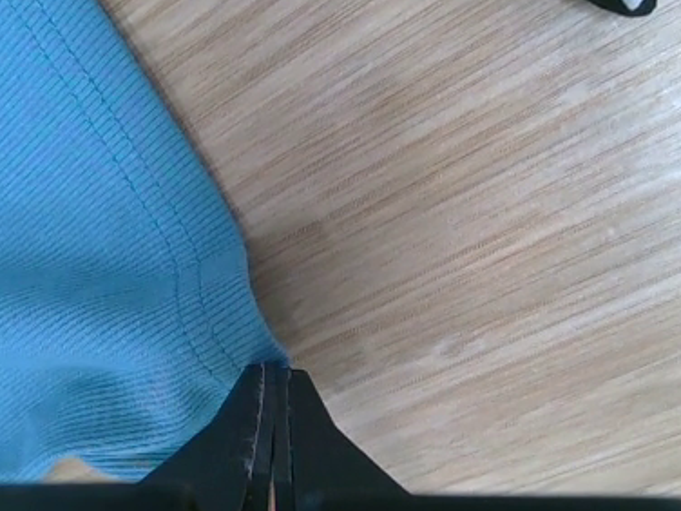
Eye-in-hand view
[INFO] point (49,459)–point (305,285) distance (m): 0.086
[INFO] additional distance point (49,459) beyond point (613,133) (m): 0.039
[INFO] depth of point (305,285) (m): 0.161
